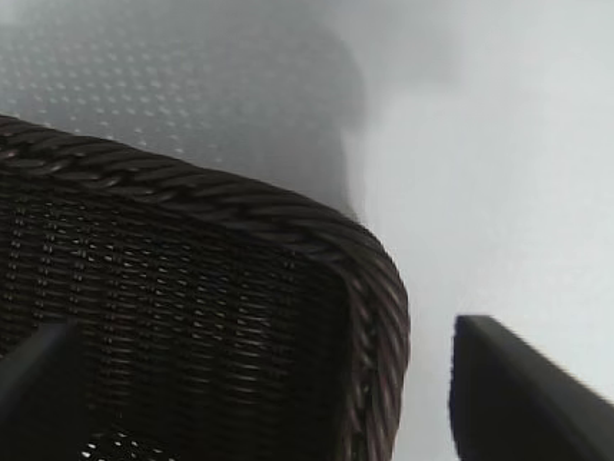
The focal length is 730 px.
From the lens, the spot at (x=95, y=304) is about 13.6 in away.
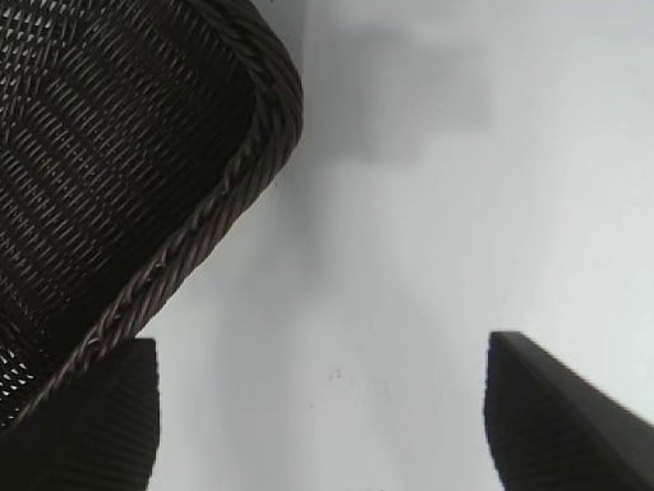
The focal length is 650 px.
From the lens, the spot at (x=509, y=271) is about 11.5 in away.
